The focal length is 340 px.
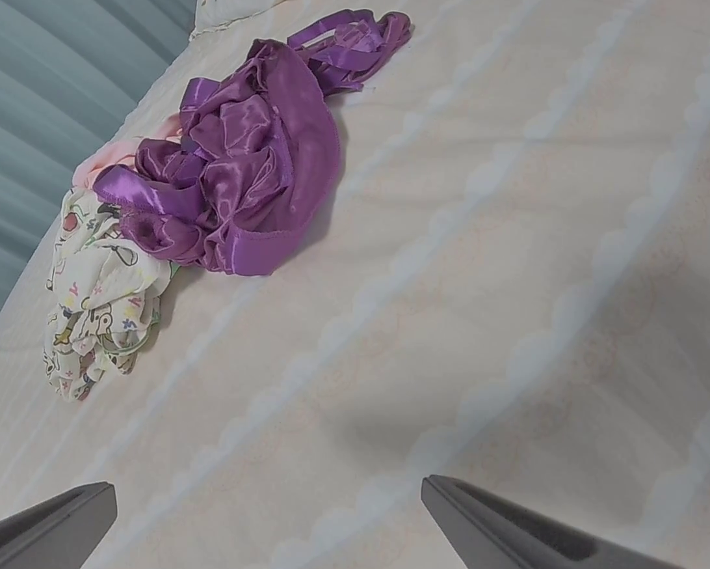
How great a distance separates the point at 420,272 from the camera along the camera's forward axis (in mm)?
178

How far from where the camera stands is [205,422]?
19.0 cm

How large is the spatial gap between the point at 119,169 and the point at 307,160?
0.15m

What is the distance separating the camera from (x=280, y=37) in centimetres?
43.3

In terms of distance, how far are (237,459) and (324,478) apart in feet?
0.19

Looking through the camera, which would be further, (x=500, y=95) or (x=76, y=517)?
(x=500, y=95)

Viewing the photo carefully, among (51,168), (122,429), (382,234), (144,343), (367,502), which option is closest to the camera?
(367,502)

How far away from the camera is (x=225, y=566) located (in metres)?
0.14

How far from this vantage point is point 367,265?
194 mm

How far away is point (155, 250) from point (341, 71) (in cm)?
22.2

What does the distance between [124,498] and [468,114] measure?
0.37m

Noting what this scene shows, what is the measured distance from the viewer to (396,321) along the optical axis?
0.17m

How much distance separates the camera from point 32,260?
2.831ft

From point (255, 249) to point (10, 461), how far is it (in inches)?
22.39

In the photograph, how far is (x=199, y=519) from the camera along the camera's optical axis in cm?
15.7

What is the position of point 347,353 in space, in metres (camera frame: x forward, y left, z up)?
(0.173, 0.003, -0.035)

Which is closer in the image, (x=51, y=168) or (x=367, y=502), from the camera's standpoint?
(x=367, y=502)

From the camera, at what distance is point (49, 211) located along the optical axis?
109.5 centimetres

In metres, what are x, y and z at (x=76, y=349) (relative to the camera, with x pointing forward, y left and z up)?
(0.240, 0.257, -0.057)

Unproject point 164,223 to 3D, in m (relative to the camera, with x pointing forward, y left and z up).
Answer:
(0.225, 0.140, 0.049)

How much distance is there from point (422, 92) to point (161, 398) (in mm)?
304

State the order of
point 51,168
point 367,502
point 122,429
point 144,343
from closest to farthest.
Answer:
point 367,502, point 122,429, point 144,343, point 51,168

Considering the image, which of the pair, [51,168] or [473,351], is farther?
[51,168]
